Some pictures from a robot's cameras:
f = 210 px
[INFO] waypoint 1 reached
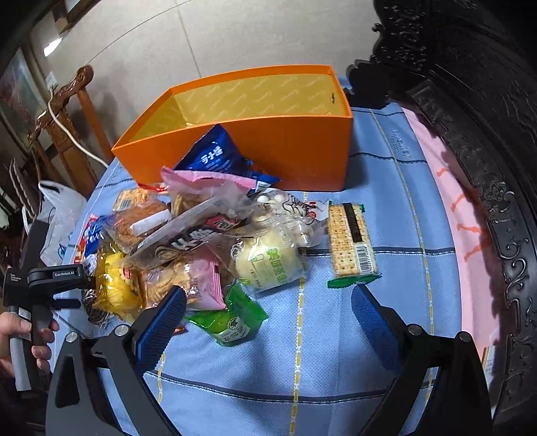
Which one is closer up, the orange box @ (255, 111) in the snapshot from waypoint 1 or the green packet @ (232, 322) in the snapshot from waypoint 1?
Going with the green packet.
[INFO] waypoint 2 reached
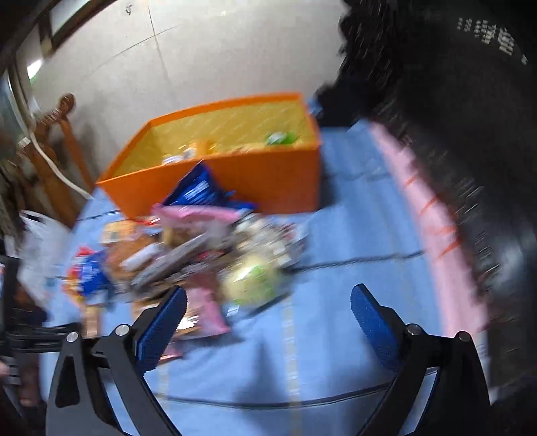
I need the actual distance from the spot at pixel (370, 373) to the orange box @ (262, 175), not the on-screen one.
Straight line: 262 millimetres.
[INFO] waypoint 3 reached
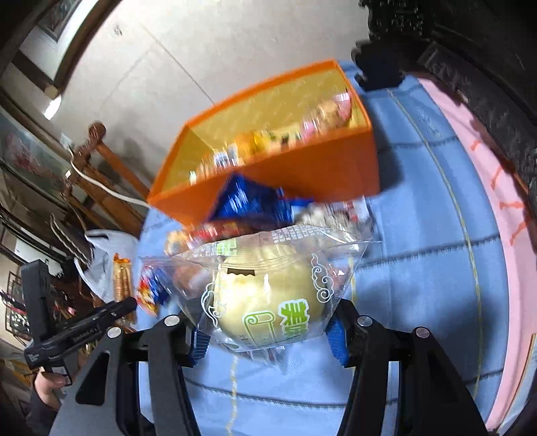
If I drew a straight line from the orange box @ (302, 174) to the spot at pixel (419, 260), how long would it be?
Approximately 162 millimetres.
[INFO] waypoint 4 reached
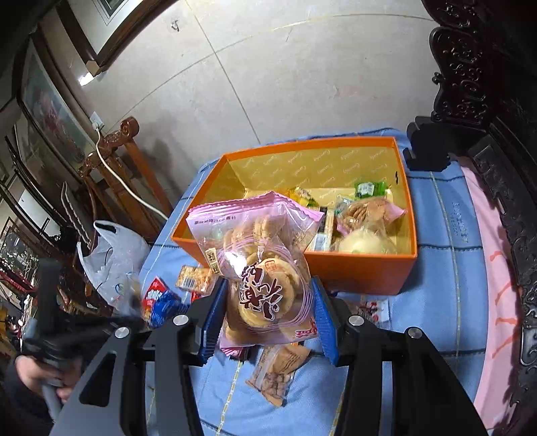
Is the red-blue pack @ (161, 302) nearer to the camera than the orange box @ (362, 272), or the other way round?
The orange box is the nearer one.
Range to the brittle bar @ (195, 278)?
Maybe 344 millimetres.
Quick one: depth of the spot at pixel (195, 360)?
Maybe 62 millimetres.
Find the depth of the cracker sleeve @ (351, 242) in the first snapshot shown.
That's 209 millimetres.
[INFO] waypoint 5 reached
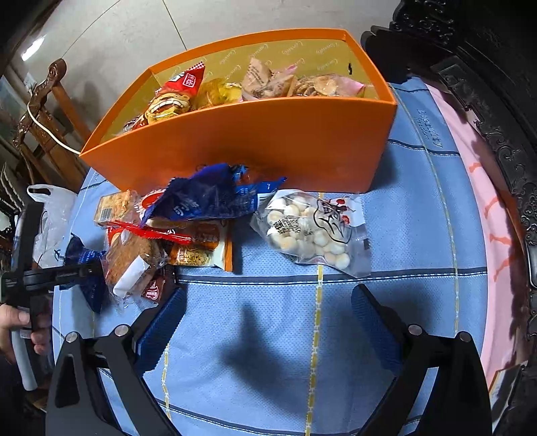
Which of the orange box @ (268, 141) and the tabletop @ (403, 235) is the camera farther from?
That would be the tabletop.
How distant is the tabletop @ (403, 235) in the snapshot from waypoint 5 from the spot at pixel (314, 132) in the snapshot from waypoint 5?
Roughly 132 millimetres.
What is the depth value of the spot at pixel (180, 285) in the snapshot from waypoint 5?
196 millimetres, roughly.
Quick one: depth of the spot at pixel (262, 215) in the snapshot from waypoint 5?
Estimated at 162 millimetres.
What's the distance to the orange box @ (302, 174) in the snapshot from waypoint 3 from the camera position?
Looks like 209 millimetres.
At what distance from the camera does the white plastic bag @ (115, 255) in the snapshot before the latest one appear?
Depth: 615 millimetres.
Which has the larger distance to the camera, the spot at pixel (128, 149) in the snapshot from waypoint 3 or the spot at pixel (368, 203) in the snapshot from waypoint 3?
Probably the spot at pixel (128, 149) in the snapshot from waypoint 3.
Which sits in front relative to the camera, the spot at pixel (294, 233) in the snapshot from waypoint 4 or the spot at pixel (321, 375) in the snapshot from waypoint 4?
The spot at pixel (294, 233) in the snapshot from waypoint 4 is closer.
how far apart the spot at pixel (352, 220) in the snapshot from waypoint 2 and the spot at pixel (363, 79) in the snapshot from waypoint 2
Roughly 347 millimetres in a straight line.
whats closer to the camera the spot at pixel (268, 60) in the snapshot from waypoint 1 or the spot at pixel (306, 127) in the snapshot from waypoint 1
The spot at pixel (306, 127) in the snapshot from waypoint 1 is closer.
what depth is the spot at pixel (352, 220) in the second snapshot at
That's 283 millimetres.
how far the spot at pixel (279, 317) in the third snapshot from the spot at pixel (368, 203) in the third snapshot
Roughly 211 millimetres in a straight line.
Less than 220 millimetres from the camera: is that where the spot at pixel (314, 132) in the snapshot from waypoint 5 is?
yes
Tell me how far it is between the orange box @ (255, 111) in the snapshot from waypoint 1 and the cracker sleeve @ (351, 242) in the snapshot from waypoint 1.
Best guess: 331 millimetres.
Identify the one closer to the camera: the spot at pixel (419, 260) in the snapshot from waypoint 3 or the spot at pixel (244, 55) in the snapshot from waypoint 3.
The spot at pixel (419, 260) in the snapshot from waypoint 3 is closer.
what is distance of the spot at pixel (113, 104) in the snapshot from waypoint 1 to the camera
The spot at pixel (113, 104) in the snapshot from waypoint 1 sits about 466 millimetres away.
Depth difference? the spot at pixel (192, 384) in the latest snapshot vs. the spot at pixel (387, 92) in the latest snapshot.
The spot at pixel (192, 384) in the latest snapshot is farther by 54 millimetres.
